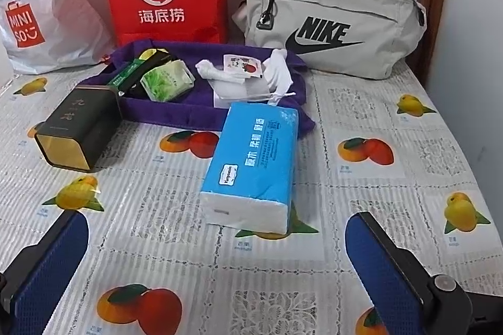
Q1. Looking at the grey Nike bag at column 342, row 23 and the blue tissue pack at column 246, row 188, which would be longer if you measured them in real life? Format: JSON
A1. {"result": "grey Nike bag"}

Q2. If you use the grey Nike bag at column 342, row 23 as a reference, is the purple cloth at column 191, row 110 on the left or the right in the photo? Format: JSON
A2. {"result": "left"}

Q3. Could you check if the blue tissue pack at column 246, row 188 is to the left or right of the small green tissue packet at column 165, row 82 in this image? Format: JSON
A3. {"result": "right"}

Q4. With respect to the picture, does the blue tissue pack at column 246, row 188 head down or up to reach the small green tissue packet at column 165, row 82? Format: JSON
A4. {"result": "up"}

Q5. Against the small green tissue packet at column 165, row 82, is the blue tissue pack at column 246, row 188 nearer to or farther from the camera? Reply closer or farther. Format: JSON
A5. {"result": "closer"}

Q6. Using the blue tissue pack at column 246, row 188 as the anchor, which vertical direction in the image is the purple cloth at column 191, row 110? Answer up or down. Format: JSON
A6. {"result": "up"}

Q7. In this wrist-camera image, is the grey Nike bag at column 342, row 23 farther from the camera than the blue tissue pack at column 246, row 188 or closer to it? Format: JSON
A7. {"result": "farther"}

Q8. Against the blue tissue pack at column 246, row 188, is the purple cloth at column 191, row 110 nearer to or farther from the camera? Reply closer or farther. Format: JSON
A8. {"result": "farther"}

